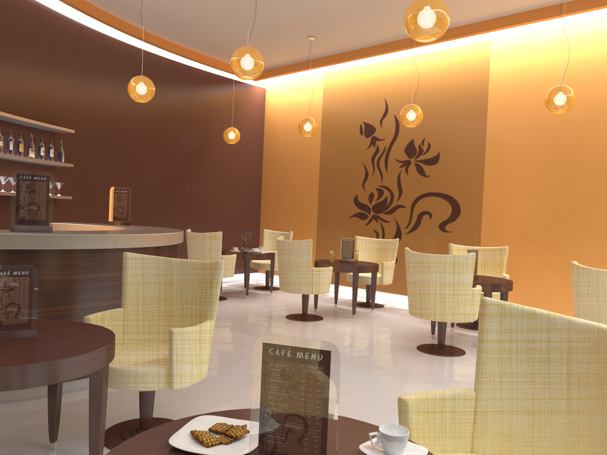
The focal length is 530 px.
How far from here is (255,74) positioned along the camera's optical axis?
15.3ft

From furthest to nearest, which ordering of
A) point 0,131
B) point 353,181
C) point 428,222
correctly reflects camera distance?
point 353,181 → point 428,222 → point 0,131

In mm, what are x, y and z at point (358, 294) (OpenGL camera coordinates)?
(934, -1134, -8863)

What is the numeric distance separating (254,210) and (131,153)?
297cm

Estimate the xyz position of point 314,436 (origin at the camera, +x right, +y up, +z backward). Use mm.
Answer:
(25, -470, -1182)

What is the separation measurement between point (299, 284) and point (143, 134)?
390cm

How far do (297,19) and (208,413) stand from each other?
666cm

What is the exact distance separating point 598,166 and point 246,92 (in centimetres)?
628

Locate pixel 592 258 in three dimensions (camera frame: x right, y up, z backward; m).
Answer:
(3.57, -0.38, -6.50)

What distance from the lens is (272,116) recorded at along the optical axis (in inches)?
409

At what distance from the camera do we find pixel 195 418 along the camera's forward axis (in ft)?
4.95

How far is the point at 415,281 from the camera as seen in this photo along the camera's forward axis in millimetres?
5094

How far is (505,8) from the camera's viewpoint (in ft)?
21.6

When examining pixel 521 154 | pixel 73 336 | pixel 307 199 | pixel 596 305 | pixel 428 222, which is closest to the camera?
pixel 73 336

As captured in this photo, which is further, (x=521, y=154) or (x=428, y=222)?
(x=428, y=222)

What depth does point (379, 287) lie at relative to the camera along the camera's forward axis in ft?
28.3

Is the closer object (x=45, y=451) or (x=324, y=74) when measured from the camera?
(x=45, y=451)

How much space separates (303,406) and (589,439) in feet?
3.44

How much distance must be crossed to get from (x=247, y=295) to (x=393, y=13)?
4.48 m

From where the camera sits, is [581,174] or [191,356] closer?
[191,356]

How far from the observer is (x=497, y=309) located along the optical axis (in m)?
1.94

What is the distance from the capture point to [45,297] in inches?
137

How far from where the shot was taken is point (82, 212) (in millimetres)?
7409
